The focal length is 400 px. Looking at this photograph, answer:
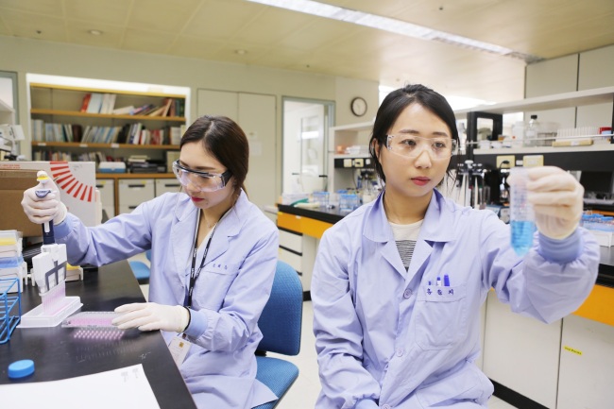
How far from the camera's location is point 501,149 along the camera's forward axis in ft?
9.08

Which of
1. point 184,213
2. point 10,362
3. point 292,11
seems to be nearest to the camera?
point 10,362

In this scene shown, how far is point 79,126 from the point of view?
5320mm

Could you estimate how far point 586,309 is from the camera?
5.54 feet

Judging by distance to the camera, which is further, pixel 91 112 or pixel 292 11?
pixel 91 112

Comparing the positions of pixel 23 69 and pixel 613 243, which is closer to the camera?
pixel 613 243

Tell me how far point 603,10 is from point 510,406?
4021 millimetres

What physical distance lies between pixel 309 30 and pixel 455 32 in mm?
1677

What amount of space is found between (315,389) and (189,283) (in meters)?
1.34

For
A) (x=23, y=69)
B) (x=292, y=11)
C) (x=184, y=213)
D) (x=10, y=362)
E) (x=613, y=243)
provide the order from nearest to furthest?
1. (x=10, y=362)
2. (x=184, y=213)
3. (x=613, y=243)
4. (x=292, y=11)
5. (x=23, y=69)

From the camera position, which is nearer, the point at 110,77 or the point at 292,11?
the point at 292,11

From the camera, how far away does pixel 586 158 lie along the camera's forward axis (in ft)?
7.68

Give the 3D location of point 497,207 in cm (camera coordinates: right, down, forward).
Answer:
(131, 2, 273)

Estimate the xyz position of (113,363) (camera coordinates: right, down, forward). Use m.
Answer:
(-0.43, 0.35, 0.87)

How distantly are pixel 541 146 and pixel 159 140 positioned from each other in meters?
4.84

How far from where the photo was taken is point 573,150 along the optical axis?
2.37m

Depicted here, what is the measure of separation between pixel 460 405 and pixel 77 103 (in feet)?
19.9

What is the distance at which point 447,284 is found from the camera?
103 cm

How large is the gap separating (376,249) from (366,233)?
5 centimetres

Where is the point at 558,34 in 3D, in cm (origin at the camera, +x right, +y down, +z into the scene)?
(297, -201, 468)

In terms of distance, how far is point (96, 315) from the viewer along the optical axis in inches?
43.4

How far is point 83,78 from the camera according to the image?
5.24m

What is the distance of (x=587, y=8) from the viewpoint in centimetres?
389
